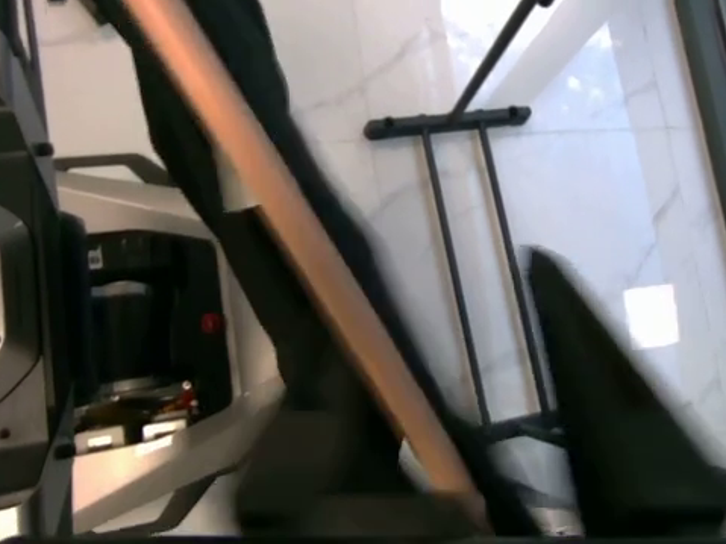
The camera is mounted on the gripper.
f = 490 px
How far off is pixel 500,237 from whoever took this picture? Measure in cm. 111.7 centimeters
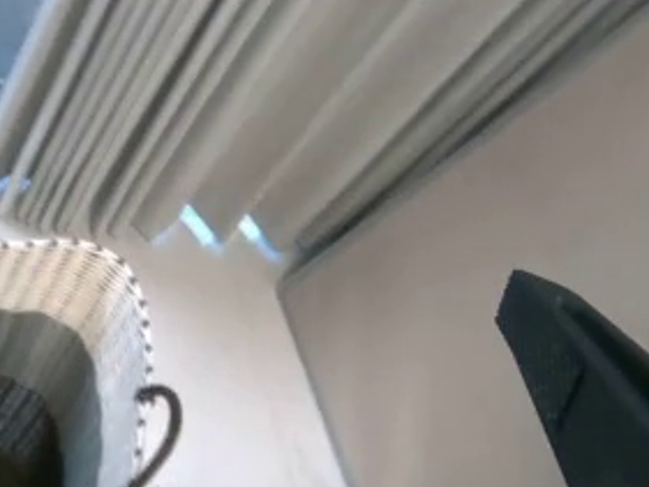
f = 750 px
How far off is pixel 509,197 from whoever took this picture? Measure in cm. 147.9 centimeters
